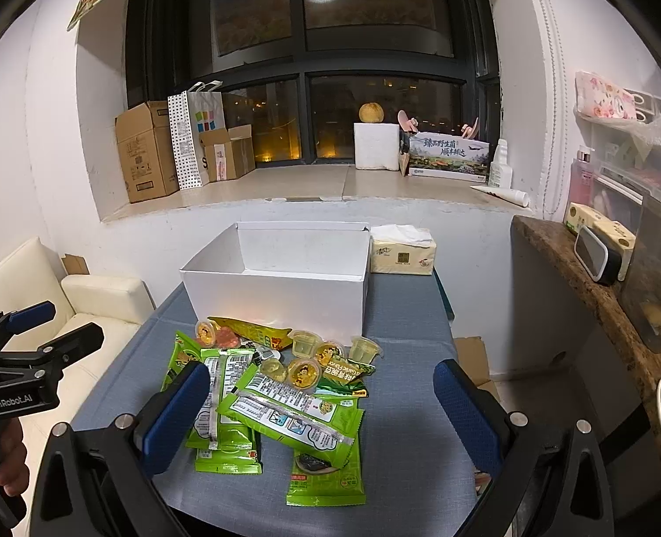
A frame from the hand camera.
is pixel (x=330, y=284) further away than 0.24 m from cam
True or false?
True

How far does the camera sit from pixel (x=379, y=259)?
0.552 m

depth of pixel (x=328, y=343)
0.355 m

What's the z-distance of pixel (x=481, y=253) from the camera?
0.662 m

Could you estimate how far pixel (x=98, y=309) is from the camera?
0.844 m

What's the camera's distance to pixel (x=295, y=69)?
0.894 m

